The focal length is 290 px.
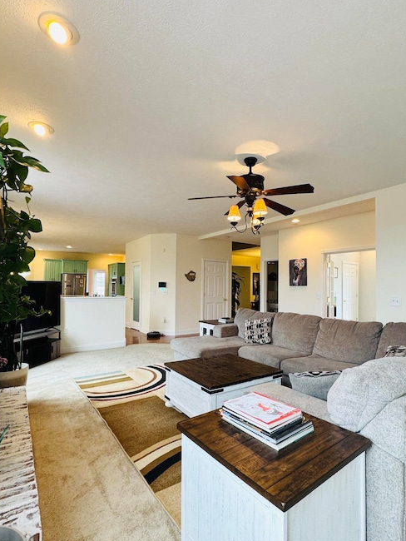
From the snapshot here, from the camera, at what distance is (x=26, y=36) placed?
64.1 inches

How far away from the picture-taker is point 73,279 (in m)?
11.7

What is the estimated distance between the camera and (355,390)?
123 centimetres

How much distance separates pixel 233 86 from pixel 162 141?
99cm

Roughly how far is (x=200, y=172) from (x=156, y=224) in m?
3.11

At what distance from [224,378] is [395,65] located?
2.43 m

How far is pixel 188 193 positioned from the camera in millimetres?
4255

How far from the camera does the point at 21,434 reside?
1.90 meters

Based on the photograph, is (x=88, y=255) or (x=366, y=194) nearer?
(x=366, y=194)

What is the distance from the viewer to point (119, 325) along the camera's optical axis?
6.03 m

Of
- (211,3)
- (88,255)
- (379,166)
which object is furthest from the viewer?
(88,255)

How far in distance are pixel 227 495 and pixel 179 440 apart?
4.70 ft

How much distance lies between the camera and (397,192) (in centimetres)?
373

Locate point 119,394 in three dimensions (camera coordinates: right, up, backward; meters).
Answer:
(-0.97, -1.46, -3.37)

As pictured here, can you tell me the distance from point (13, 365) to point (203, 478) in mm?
2542

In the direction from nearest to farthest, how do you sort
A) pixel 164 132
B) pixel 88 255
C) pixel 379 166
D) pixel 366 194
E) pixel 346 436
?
pixel 346 436 < pixel 164 132 < pixel 379 166 < pixel 366 194 < pixel 88 255

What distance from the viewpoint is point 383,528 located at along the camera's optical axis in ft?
3.68

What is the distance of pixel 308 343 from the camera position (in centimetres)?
357

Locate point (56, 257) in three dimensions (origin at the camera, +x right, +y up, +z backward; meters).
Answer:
(-5.84, 0.48, -11.92)

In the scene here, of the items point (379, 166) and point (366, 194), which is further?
point (366, 194)

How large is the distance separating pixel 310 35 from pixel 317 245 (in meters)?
4.63

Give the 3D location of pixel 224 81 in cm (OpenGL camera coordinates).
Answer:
(15, 122, -193)

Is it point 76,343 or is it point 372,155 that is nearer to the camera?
point 372,155
